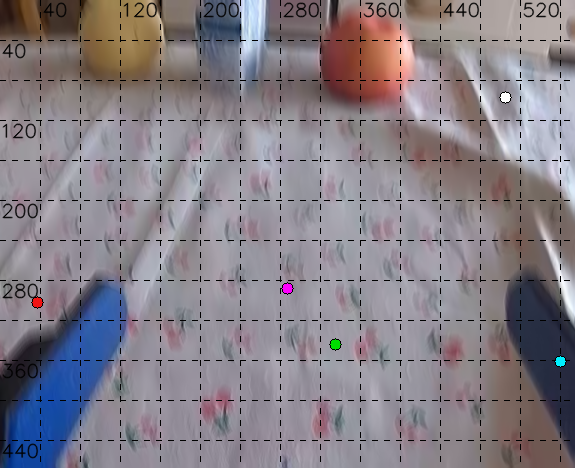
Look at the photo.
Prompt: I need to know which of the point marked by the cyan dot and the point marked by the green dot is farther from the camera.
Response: the point marked by the green dot

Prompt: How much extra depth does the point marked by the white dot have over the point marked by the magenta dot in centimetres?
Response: 14.5 cm

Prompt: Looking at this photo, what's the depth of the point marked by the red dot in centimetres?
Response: 22.7 cm

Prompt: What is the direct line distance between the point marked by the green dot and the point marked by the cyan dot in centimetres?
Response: 14.3 cm

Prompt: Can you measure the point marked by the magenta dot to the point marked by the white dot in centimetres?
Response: 28.3 cm

